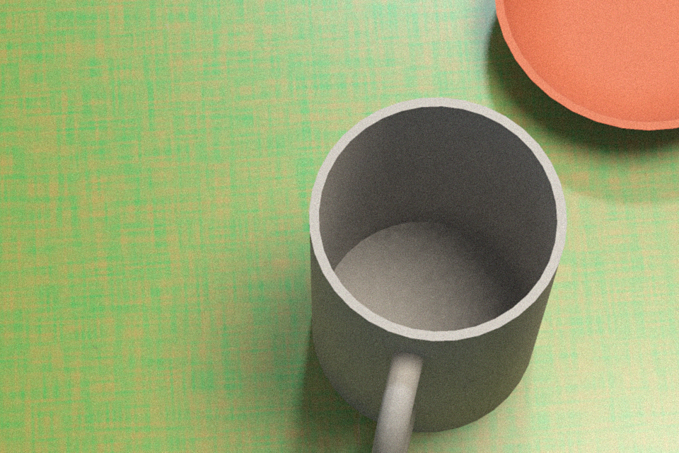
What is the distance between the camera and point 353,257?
0.832 metres

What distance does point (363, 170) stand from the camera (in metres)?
0.765

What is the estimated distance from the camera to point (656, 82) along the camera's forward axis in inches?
33.63

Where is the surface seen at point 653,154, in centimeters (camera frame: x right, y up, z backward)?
(11.5, 2.6, -84.9)

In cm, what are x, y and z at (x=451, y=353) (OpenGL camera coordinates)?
(3.5, -3.9, -72.0)

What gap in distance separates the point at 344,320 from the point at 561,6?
0.633ft

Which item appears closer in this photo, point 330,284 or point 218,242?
point 330,284

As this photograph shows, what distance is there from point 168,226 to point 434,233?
0.096m

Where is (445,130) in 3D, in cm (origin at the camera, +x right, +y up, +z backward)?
(3.4, 3.1, -75.1)

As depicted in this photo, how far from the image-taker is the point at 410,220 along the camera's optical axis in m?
0.834

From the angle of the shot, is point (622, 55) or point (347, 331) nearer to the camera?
point (347, 331)

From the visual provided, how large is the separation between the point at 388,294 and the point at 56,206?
0.125 metres

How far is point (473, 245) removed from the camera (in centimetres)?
83.3

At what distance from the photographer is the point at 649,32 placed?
2.824 ft

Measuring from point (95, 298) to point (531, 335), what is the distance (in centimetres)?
16.6

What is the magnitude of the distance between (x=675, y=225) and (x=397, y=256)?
0.335 ft

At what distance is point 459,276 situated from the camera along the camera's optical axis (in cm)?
82.9

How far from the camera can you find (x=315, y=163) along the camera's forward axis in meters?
0.848

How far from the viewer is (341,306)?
2.356ft

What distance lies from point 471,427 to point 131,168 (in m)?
0.156
